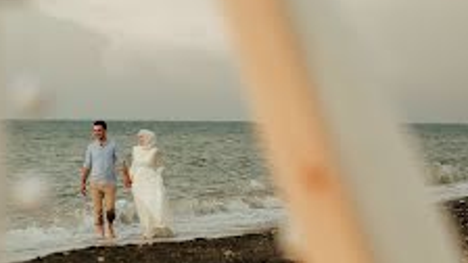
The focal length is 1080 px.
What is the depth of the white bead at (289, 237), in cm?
360.1
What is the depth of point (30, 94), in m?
3.67
